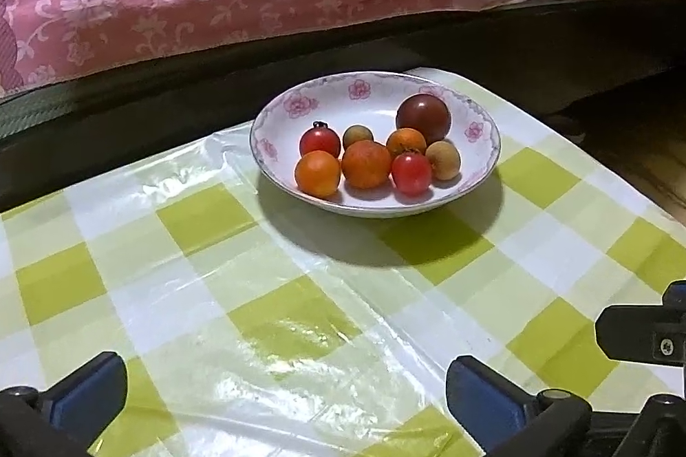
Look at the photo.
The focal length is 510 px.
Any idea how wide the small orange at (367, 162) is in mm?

34

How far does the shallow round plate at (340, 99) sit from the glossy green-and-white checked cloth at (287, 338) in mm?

232

